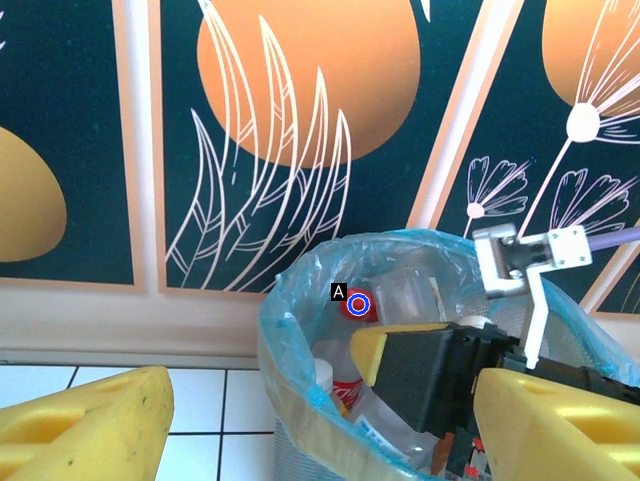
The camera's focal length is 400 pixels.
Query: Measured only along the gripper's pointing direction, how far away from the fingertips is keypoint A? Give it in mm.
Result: about 245 mm
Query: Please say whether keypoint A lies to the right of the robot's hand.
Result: yes
